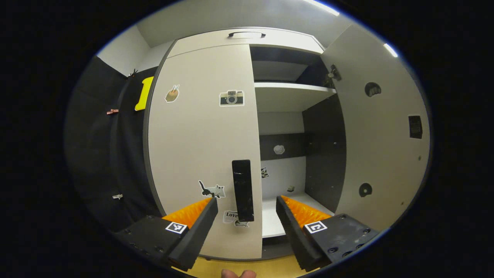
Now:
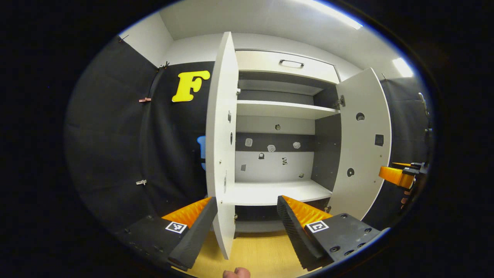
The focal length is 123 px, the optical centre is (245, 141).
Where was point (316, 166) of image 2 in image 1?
[310, 177]
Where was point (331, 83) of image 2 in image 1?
[313, 53]
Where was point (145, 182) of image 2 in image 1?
[120, 196]
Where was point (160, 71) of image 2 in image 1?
[128, 80]
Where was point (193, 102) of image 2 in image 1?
hidden
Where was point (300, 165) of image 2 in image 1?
[288, 176]
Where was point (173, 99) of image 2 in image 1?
[135, 108]
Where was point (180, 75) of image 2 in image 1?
[143, 81]
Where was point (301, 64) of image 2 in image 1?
[261, 34]
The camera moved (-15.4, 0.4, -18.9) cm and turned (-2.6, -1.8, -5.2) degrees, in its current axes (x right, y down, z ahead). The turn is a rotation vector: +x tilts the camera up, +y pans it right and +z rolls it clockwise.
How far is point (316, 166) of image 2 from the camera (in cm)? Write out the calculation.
Same point in image 1: (310, 177)
Lens distortion: too large to triangulate
Depth ≈ 68.4 cm
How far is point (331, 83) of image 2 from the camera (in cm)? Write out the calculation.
Same point in image 1: (313, 53)
Lens distortion: too large to triangulate
Depth ≈ 42.0 cm
